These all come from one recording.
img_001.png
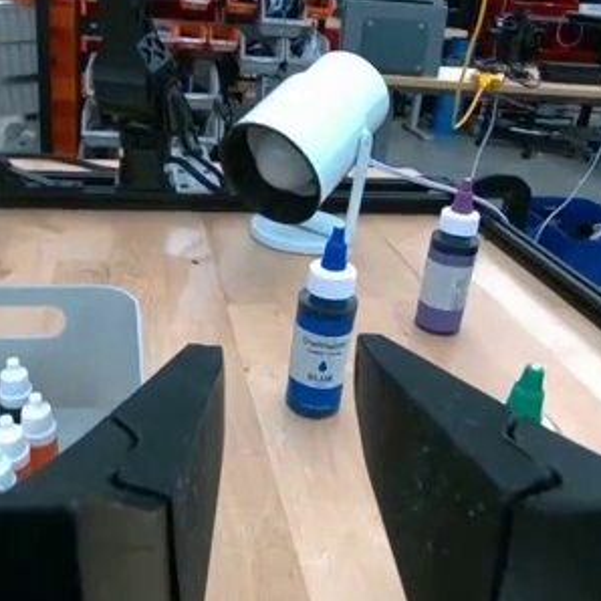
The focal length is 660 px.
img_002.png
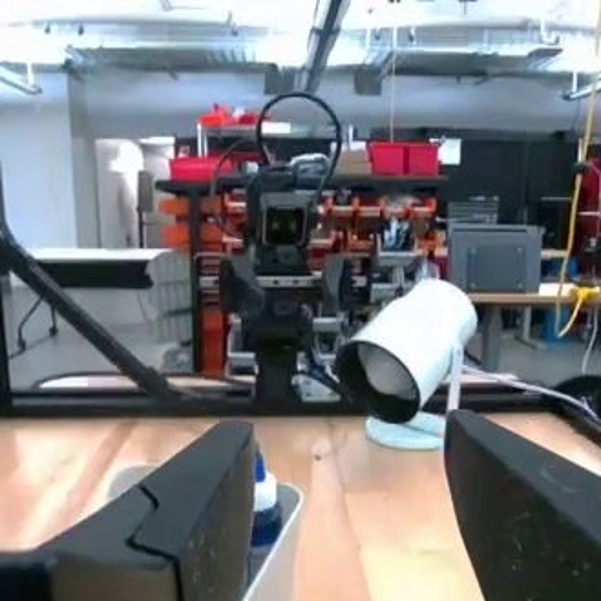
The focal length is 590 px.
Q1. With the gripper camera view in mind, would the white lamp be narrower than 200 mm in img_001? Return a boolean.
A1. true

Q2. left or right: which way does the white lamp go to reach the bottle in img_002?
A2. left

